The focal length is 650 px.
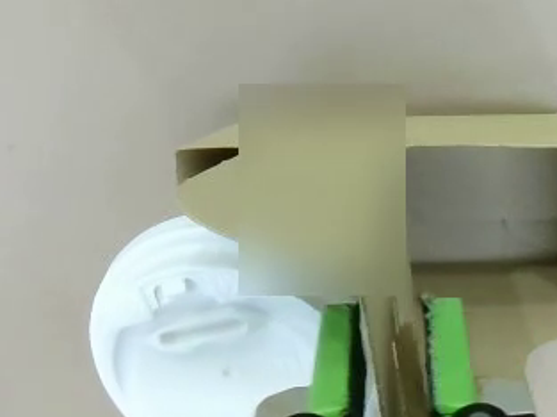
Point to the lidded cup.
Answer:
[180, 339]

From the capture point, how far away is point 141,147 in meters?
0.355

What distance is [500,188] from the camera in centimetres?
32.0

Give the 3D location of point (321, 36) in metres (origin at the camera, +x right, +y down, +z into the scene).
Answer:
(0.020, -0.087, 0.319)

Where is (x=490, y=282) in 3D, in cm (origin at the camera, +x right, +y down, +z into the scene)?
(10.6, 3.8, 31.2)

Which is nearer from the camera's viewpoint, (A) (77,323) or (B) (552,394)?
(B) (552,394)

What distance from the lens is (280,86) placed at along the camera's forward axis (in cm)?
33.0

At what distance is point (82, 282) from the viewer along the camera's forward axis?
387 mm

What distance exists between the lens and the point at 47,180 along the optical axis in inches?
14.71

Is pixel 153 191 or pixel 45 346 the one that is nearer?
pixel 153 191

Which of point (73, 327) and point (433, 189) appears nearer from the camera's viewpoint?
point (433, 189)

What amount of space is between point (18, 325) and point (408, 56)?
0.301 m

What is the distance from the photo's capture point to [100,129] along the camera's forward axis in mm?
358

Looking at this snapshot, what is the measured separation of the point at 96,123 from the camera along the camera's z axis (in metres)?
0.357

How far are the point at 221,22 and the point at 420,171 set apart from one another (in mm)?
130

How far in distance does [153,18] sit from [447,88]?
16.0cm

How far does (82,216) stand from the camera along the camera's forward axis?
1.229 feet

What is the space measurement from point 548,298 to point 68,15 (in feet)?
0.975
